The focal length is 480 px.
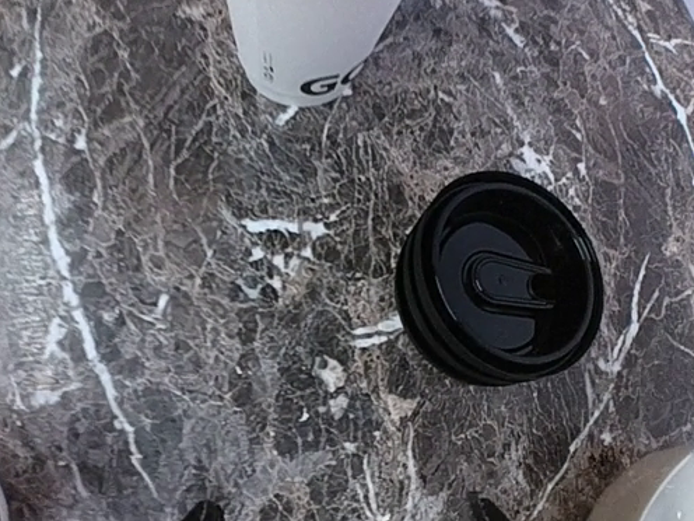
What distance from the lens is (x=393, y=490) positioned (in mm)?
205

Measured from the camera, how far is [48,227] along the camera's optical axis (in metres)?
0.201

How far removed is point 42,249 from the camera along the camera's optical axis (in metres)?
0.198

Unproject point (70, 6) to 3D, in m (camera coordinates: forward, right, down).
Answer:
(0.226, -0.163, -0.153)

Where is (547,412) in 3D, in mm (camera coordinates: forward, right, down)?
(226, 105, 78)

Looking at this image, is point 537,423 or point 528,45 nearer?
point 537,423

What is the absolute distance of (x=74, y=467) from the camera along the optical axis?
0.181 m

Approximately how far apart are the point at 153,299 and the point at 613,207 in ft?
0.851

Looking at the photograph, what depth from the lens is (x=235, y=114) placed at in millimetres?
229

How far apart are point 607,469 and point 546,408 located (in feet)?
0.198

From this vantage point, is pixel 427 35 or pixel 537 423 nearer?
pixel 537 423

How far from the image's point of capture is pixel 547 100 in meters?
0.266

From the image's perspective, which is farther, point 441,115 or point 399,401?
point 441,115

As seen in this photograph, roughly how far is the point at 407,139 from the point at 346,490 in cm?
17.5

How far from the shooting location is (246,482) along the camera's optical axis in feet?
0.638

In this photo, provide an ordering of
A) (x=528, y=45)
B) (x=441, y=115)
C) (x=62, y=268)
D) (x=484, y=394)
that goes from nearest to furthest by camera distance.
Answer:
(x=62, y=268) → (x=484, y=394) → (x=441, y=115) → (x=528, y=45)

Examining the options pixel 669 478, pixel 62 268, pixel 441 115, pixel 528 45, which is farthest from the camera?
pixel 528 45

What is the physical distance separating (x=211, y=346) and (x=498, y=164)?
0.572ft

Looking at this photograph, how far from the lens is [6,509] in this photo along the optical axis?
0.168m

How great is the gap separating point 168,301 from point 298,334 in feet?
0.200

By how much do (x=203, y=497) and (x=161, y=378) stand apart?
0.187 feet

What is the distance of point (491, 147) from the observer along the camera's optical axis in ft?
0.822

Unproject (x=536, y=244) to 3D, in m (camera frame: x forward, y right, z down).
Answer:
(0.208, 0.087, -0.008)
